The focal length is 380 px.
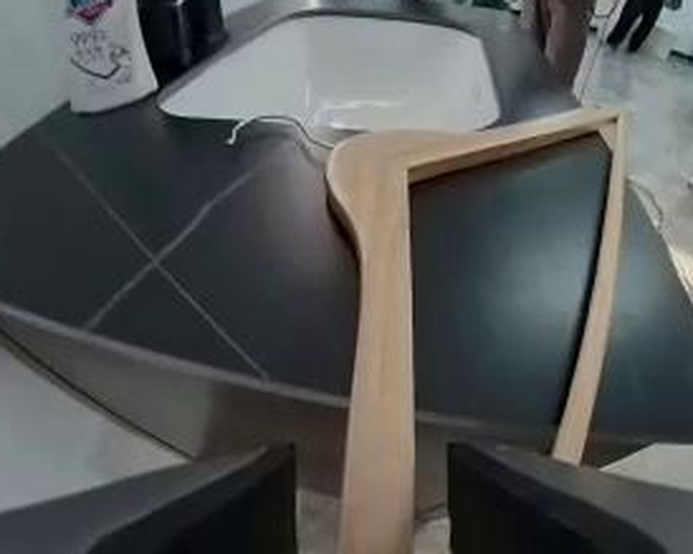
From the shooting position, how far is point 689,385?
0.386 feet

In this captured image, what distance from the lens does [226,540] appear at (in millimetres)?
65

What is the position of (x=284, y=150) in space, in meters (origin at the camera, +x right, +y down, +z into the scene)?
(-0.038, -0.077, 0.225)

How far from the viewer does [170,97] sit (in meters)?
0.30

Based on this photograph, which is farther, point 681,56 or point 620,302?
point 681,56

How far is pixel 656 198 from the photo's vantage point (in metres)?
1.51

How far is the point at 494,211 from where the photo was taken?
0.608 ft

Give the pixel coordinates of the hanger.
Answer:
(378, 256)

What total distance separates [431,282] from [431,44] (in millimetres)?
478

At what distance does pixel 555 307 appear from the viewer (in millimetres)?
145

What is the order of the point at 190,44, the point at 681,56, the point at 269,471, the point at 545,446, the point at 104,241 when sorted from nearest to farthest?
the point at 269,471
the point at 545,446
the point at 104,241
the point at 190,44
the point at 681,56

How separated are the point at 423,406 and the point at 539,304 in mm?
68

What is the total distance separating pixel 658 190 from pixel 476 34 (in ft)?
5.81

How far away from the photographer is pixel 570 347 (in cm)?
13.2

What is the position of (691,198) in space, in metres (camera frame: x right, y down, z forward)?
(1.794, -0.403, 1.517)

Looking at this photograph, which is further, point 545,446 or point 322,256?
point 322,256

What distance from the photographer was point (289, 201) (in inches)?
7.53
